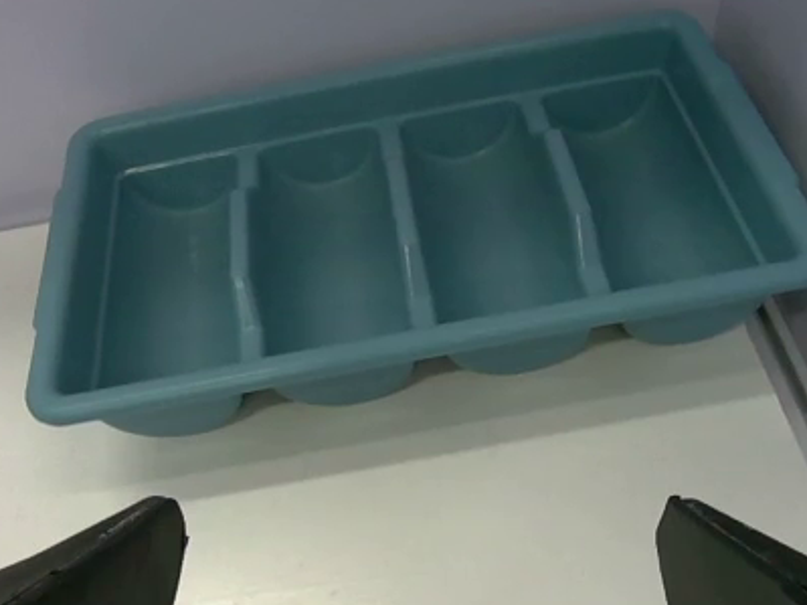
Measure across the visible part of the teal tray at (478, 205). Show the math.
True size ≈ 51.1 cm
Opposite edges: (38, 298), (784, 156)
Size in pixels = √((784 − 38)² + (298 − 156)²) = 759 px
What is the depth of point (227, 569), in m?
0.515
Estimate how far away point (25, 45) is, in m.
0.621
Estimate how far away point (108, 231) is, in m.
0.632
